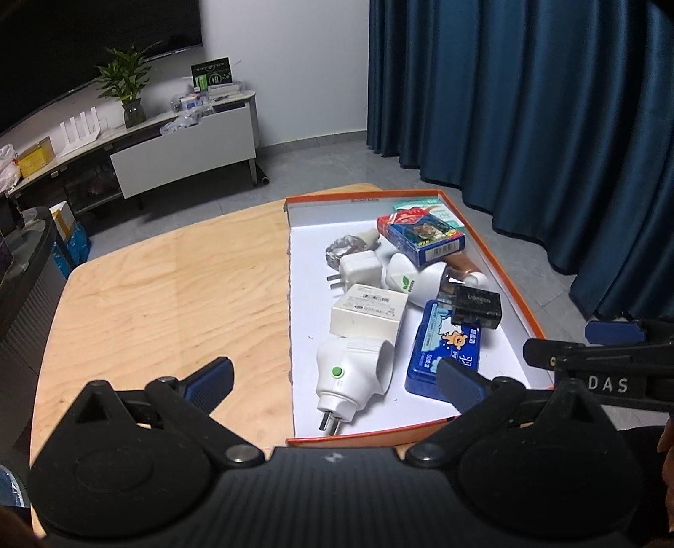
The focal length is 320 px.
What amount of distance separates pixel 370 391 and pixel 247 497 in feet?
0.557

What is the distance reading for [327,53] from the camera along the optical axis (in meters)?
1.210

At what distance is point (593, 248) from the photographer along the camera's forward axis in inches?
26.34

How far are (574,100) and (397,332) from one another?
0.900 m

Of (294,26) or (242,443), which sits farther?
(294,26)

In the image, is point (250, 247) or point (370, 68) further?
point (370, 68)

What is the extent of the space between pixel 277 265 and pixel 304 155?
133.0 cm

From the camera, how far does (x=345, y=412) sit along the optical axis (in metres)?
0.202

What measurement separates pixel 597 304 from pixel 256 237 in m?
0.871

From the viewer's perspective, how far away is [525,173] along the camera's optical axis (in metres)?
0.816

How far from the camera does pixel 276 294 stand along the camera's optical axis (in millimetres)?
318

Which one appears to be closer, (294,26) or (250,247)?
(250,247)

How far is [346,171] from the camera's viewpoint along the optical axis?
1335 millimetres

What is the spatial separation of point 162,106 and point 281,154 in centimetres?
67.5

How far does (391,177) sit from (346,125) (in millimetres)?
497

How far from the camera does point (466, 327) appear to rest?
0.789ft

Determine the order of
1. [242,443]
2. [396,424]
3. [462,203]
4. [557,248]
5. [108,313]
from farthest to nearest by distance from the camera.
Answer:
[462,203], [557,248], [108,313], [396,424], [242,443]

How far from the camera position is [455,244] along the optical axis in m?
0.262

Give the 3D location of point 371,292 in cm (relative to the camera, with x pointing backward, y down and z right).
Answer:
(-26.4, -0.1, 2.9)

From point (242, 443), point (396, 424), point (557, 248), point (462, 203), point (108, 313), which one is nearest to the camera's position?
point (242, 443)

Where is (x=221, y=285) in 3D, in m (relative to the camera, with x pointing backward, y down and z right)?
(-0.331, -0.010, -0.127)

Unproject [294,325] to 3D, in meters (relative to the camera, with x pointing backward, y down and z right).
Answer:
(-0.289, 0.029, -0.039)

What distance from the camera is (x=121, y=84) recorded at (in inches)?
31.93
